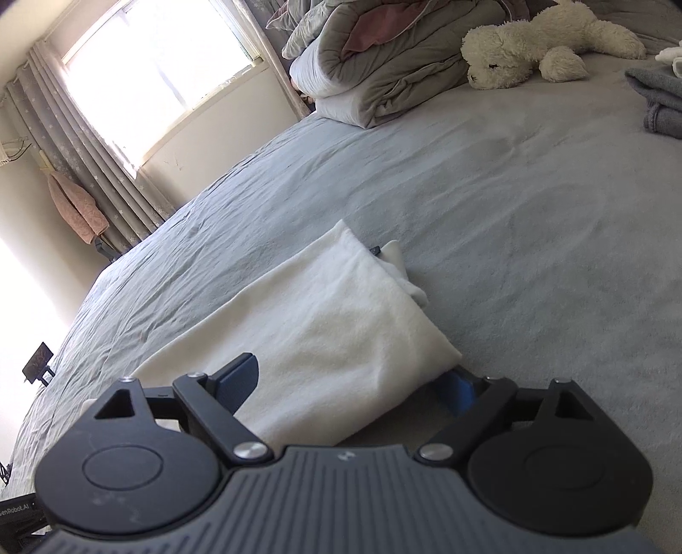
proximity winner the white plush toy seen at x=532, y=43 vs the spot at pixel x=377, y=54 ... white plush toy seen at x=532, y=43
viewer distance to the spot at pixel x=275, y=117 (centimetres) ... 209.8
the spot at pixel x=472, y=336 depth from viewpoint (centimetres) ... 14.6
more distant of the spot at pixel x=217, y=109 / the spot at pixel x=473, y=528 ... spot at pixel x=217, y=109
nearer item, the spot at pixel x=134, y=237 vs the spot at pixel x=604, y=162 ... spot at pixel x=604, y=162
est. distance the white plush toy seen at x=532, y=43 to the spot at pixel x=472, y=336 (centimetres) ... 45.0
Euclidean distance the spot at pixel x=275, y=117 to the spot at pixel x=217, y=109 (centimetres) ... 45.7
